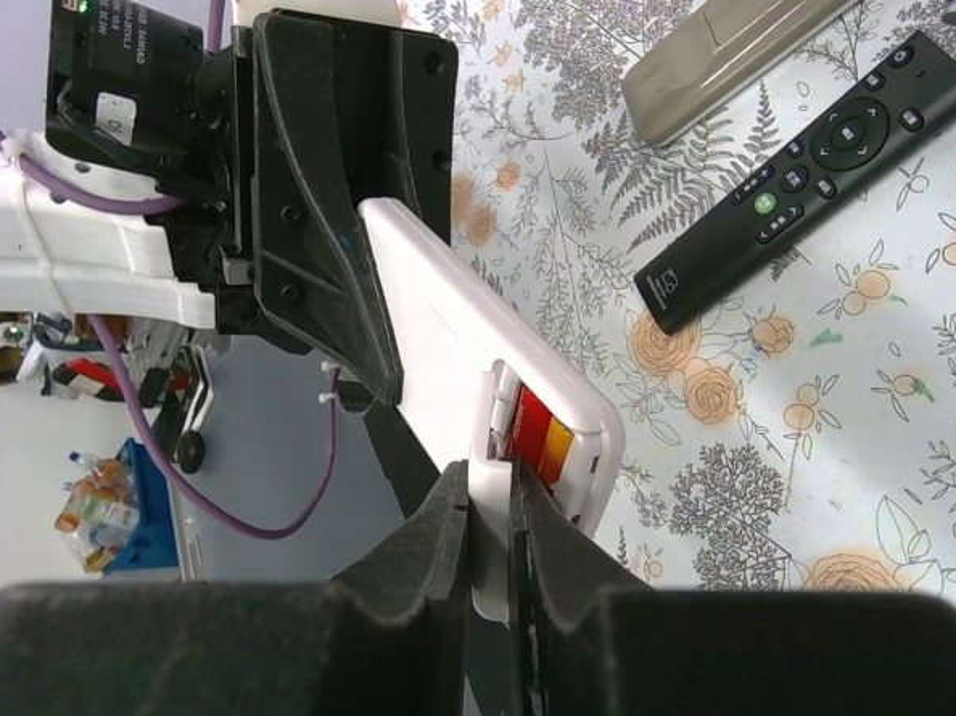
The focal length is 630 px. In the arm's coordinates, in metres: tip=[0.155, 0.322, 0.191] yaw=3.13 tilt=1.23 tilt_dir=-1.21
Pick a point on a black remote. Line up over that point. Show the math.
Black remote: at (918, 92)
Spot straight below the gripper: (797, 494)
Offset right in the image ≈ 0.066 m
Offset up in the image ≈ 0.149 m
Image right, in the arm's axes = (cos(yaw), sin(yaw)) = (cos(3.13), sin(3.13)) = (-1.000, 0.012)
Image up, in the arm's axes = (-sin(yaw), cos(yaw)) = (-0.012, -1.000)
Move = offset right × image right + offset up × image up = 0.066 × (-1.000, 0.012) + 0.149 × (-0.012, -1.000) = (-0.068, -0.148) m
New position = tip + move = (0.155, 0.322) + (-0.068, -0.148) = (0.087, 0.174) m
Length of the move = √((-0.068)² + (-0.148)²) = 0.163 m
Lined up already (within 0.02 m)? 0.163 ≥ 0.02, so no
